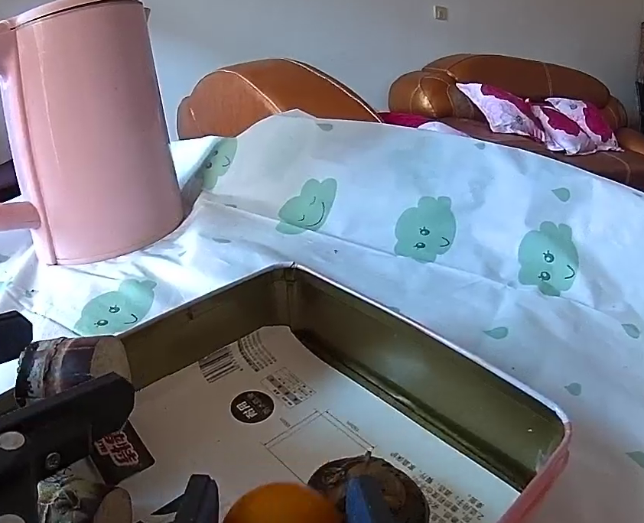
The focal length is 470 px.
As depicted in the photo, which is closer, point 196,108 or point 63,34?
point 63,34

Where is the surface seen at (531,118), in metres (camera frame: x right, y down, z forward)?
(1.094, -0.798, 2.239)

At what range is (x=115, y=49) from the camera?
0.301 m

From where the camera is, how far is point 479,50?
2731mm

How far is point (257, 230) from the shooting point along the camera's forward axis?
13.79 inches

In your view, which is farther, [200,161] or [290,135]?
[200,161]

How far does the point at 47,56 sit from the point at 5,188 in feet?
4.963

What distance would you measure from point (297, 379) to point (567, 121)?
2.777 m

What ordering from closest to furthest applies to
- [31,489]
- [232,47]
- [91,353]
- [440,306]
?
[31,489] → [91,353] → [440,306] → [232,47]

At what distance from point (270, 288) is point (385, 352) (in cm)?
6.2

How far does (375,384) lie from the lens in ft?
0.679

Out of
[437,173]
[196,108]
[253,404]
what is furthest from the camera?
[196,108]

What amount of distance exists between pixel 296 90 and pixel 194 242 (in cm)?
105.7

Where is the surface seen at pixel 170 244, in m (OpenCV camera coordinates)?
(-0.115, -0.016, 0.348)

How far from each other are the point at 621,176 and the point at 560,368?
8.734 ft

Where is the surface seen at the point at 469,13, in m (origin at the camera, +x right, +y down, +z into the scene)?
(0.948, -1.628, 2.605)

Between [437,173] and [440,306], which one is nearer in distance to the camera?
[440,306]

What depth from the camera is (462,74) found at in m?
2.455

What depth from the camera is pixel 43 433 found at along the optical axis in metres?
0.094

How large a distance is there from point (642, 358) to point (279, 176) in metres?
0.308

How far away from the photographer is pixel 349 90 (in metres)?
1.322

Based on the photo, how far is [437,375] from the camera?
0.571 ft

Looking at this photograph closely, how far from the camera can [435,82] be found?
7.860 feet
